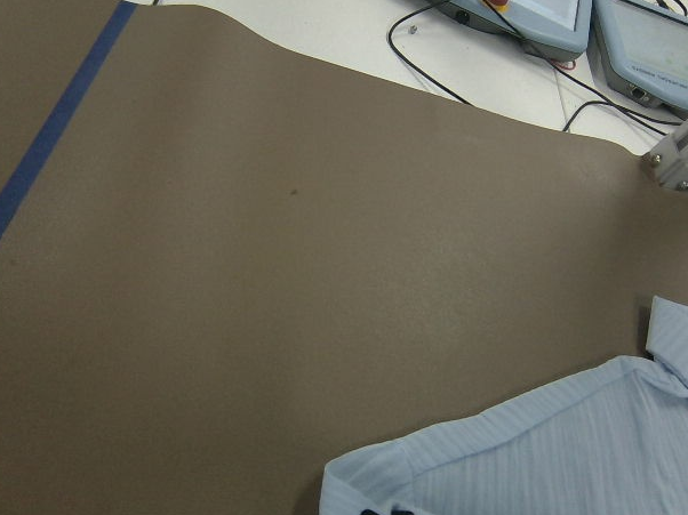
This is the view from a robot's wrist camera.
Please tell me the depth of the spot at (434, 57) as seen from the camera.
~58.0 centimeters
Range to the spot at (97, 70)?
~28.7 centimeters
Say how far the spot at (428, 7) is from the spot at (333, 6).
~11.6 centimeters
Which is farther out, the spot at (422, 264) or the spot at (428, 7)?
the spot at (428, 7)
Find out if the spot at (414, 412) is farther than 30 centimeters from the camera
no
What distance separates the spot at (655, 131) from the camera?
~62.1 centimeters
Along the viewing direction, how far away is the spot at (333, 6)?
~58.0 centimeters
